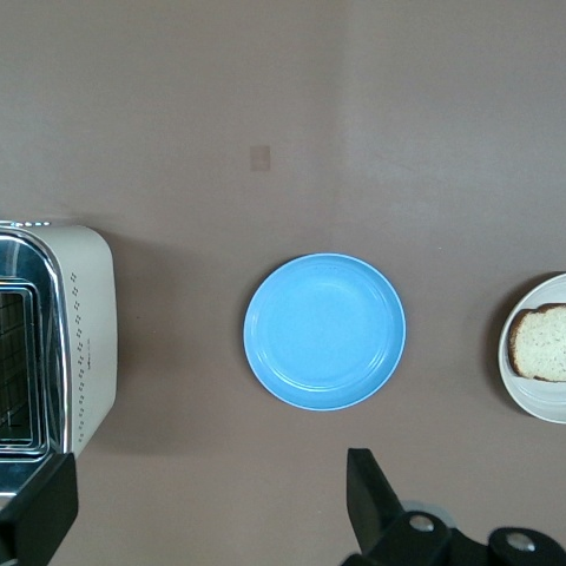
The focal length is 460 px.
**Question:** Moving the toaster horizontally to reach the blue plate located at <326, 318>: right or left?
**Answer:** right

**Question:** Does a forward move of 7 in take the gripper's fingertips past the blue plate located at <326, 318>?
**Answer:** no

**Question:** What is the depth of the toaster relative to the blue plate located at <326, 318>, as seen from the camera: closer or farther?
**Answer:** closer

